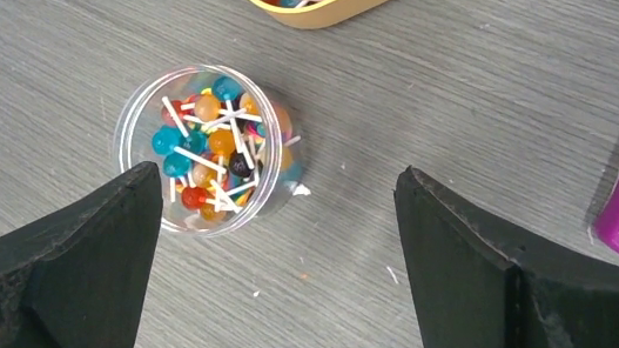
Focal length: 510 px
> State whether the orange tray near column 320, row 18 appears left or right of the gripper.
Right
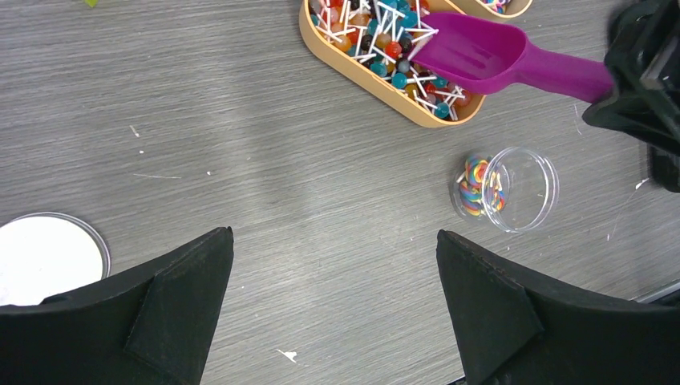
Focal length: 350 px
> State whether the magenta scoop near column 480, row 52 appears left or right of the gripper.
Right
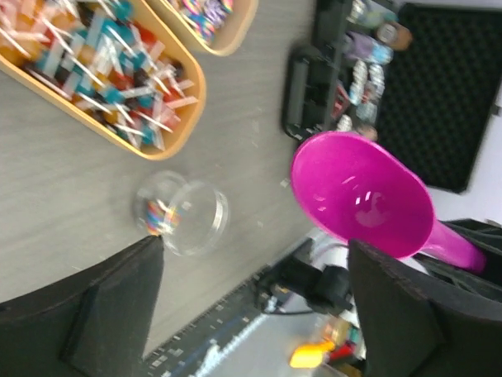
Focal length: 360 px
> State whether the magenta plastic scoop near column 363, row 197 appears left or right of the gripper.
Right
